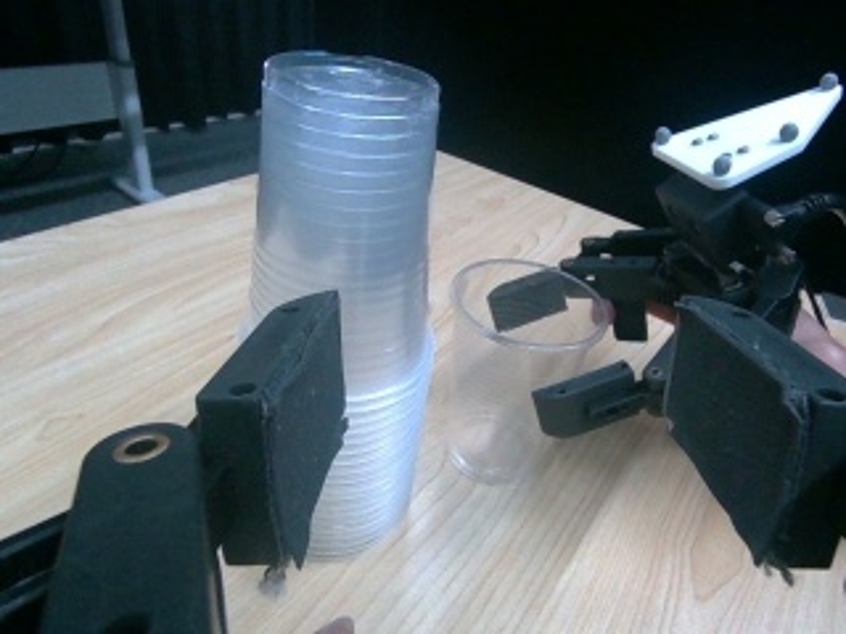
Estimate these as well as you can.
Compared to 1 inch, is the cup @ (530, 313) wider?
Options: Yes | No
Answer:
Yes
I want to know how far the cup @ (530, 313) is from the camera.
Options: 23.3 inches | 11.3 inches | 47.9 inches | 98.6 inches
Answer:
11.3 inches
How long is the cup @ (530, 313) in reality?
Options: 4.0 inches | 1.8 inches | 0.8 inches
Answer:
4.0 inches
